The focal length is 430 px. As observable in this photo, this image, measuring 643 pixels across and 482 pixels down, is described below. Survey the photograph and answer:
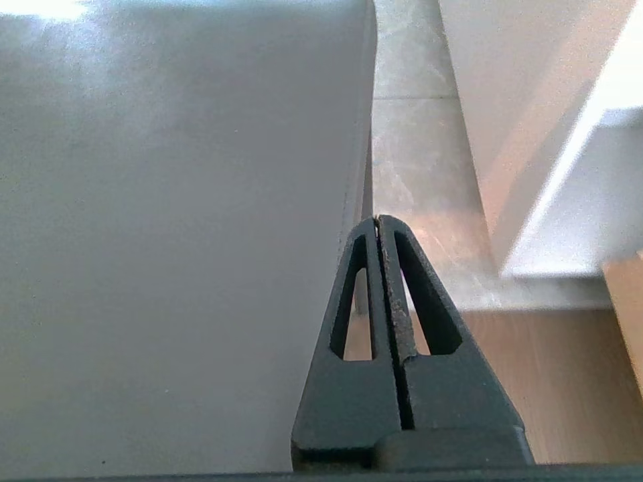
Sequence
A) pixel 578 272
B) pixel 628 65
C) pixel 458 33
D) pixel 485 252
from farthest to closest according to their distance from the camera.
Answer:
pixel 458 33, pixel 485 252, pixel 578 272, pixel 628 65

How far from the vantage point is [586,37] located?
0.427 m

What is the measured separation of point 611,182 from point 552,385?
14.90 inches

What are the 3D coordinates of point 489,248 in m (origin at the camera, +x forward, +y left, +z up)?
(0.830, -0.334, -0.014)

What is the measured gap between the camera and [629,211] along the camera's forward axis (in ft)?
2.301

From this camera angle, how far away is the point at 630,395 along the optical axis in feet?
2.152

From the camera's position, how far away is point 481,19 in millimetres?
843

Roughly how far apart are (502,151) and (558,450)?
487 mm

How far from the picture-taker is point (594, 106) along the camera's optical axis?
42.3cm

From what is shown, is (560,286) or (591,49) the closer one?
(591,49)

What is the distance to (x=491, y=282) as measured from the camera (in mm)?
790

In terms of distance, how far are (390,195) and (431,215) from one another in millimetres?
103

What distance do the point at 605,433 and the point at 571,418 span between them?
5.1cm

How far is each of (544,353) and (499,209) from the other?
259mm

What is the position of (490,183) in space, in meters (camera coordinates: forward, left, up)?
(0.802, -0.324, 0.109)

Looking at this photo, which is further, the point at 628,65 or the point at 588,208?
the point at 588,208

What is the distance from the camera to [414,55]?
3.959 feet

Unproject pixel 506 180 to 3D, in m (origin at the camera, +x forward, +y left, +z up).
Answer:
(0.706, -0.312, 0.102)

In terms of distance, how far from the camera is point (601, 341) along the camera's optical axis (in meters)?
0.707

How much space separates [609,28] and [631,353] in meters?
0.423

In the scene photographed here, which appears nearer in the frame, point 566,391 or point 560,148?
point 560,148

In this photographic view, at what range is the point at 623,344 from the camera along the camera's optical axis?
699 millimetres

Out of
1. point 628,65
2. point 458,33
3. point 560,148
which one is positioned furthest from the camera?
point 458,33
